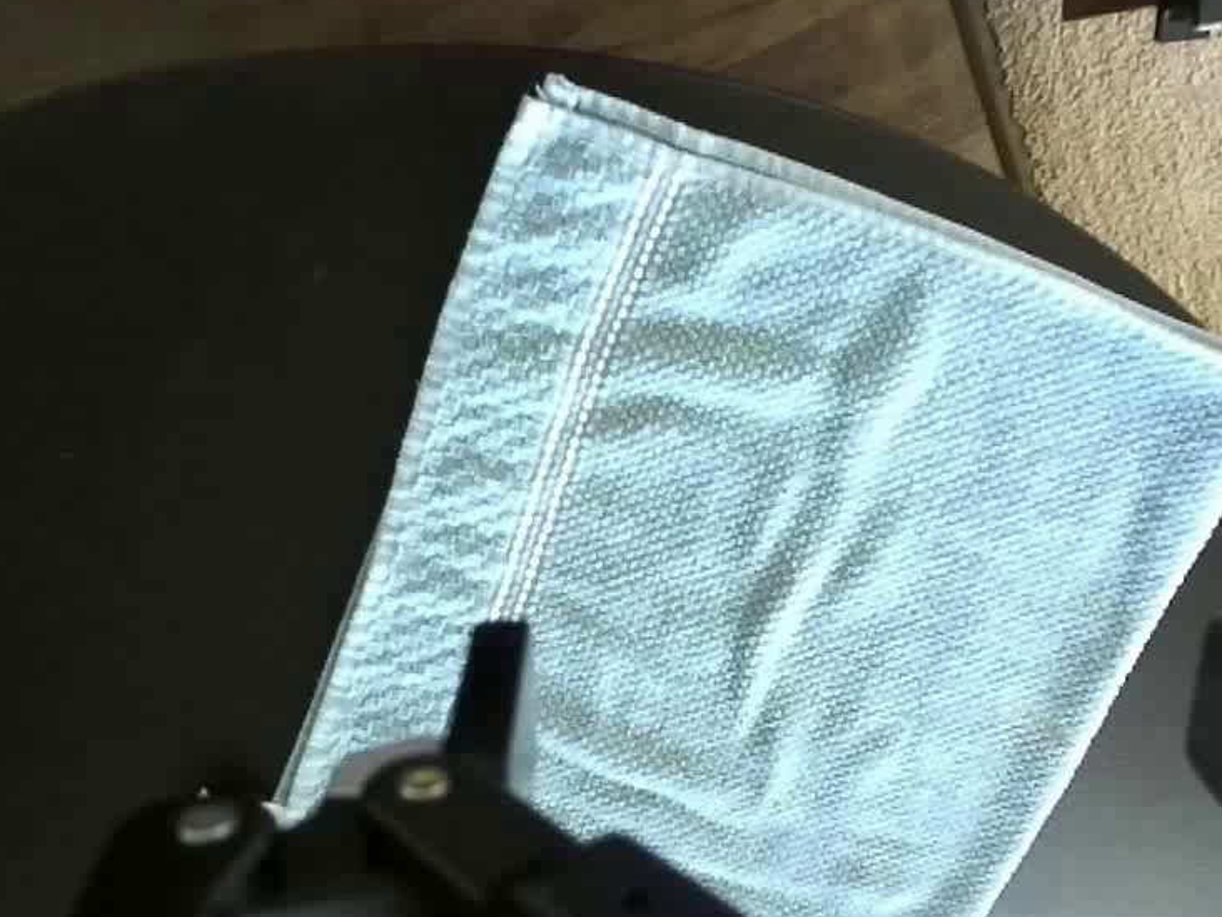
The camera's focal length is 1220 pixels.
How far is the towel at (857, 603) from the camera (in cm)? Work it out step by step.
Actual span ≈ 33.9 cm
Endpoints: (404, 440), (1113, 695)
Span in the image = √((1113 - 404)² + (695 - 440)²) = 753 px
Distance from the camera = focal length × actual span / span in the image = 1220 × 33.9 / 753 = 54.9 cm
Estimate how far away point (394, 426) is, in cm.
49.2
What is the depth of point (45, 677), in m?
0.521
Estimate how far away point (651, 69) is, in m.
0.450
